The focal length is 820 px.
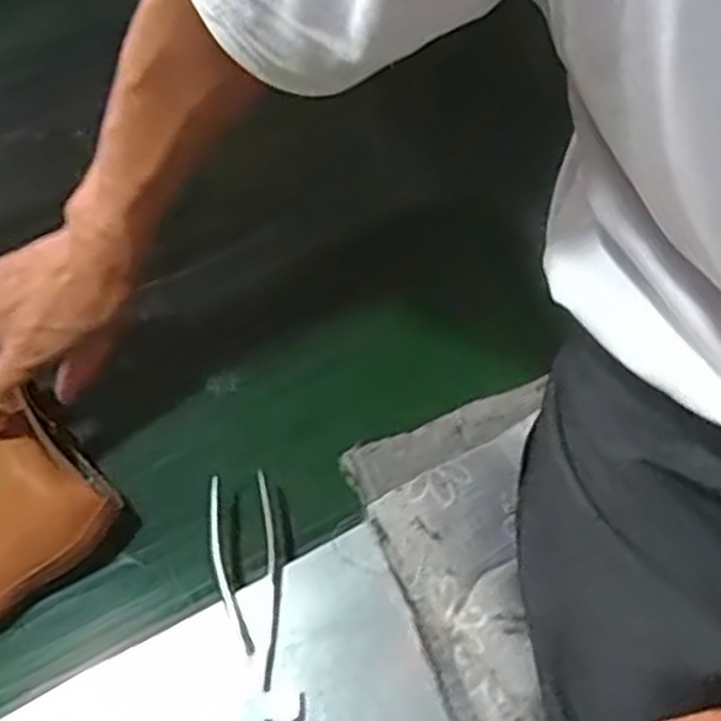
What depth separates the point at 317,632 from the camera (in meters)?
0.58

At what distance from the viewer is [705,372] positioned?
0.38m

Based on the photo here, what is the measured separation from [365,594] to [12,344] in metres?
0.30

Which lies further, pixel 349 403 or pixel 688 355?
pixel 349 403

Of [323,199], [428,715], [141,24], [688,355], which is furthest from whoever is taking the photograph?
[323,199]

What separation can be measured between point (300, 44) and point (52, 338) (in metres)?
0.29

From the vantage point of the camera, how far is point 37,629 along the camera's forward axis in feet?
2.02

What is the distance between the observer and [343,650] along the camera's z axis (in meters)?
0.57

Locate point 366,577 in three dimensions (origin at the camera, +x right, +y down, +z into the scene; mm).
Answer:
(5, 155, 594)

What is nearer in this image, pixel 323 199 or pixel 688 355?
pixel 688 355

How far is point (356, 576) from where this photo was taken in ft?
1.95

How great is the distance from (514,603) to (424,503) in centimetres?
8.6

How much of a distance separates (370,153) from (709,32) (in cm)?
58.7

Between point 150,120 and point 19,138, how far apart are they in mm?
447

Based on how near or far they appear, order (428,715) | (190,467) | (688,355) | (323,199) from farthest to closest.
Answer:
(323,199) → (190,467) → (428,715) → (688,355)

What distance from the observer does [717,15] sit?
0.22 m

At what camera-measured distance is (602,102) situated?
0.959 feet

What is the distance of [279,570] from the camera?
60.0 cm

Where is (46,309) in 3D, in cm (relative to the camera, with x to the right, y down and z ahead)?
(-21.1, -3.4, 55.3)

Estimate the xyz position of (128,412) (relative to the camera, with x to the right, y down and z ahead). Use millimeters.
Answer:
(-195, 43, 696)

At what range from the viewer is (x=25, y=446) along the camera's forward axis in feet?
1.96

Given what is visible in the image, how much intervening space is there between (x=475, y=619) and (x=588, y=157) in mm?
299

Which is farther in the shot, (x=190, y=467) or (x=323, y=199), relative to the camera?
(x=323, y=199)
